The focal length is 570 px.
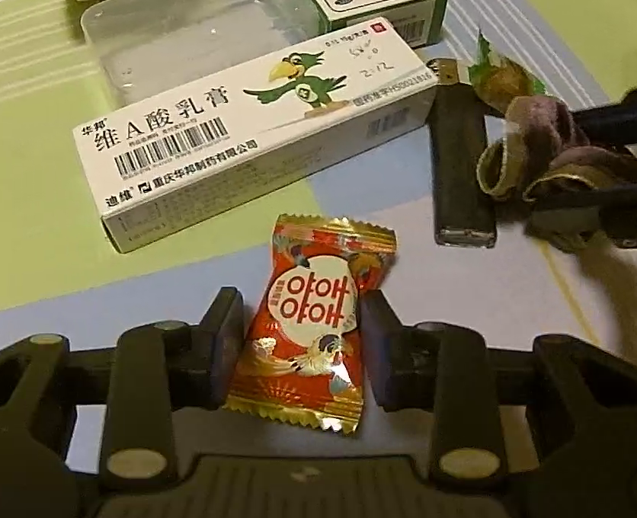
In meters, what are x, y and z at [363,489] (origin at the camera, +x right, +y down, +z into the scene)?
(0.005, 0.027, 0.062)

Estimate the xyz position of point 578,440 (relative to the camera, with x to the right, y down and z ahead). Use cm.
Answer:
(3.3, 2.5, 6.6)

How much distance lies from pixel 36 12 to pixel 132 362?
220mm

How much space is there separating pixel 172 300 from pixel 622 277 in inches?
6.35

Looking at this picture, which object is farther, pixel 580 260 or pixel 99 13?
pixel 99 13

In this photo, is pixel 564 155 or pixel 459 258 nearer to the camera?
pixel 564 155

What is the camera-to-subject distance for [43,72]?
21.7cm

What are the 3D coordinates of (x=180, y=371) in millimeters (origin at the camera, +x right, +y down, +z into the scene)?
(-25, 21, 102)

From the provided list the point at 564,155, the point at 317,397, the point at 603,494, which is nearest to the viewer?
the point at 603,494

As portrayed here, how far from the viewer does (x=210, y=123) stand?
179mm

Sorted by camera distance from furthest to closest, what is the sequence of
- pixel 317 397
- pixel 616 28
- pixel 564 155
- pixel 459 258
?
pixel 616 28
pixel 459 258
pixel 564 155
pixel 317 397

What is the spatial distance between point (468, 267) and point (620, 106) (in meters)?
0.07

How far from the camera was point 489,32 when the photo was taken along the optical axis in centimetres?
24.0

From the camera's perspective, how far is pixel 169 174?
0.17 m

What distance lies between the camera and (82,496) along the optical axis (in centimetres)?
5.8

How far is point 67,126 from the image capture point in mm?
207

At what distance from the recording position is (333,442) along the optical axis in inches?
6.47

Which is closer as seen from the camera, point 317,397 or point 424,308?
point 317,397

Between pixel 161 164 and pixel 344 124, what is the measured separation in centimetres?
6.2

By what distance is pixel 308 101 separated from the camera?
185 millimetres

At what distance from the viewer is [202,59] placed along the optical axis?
22.1 centimetres

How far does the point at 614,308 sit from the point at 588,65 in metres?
0.12
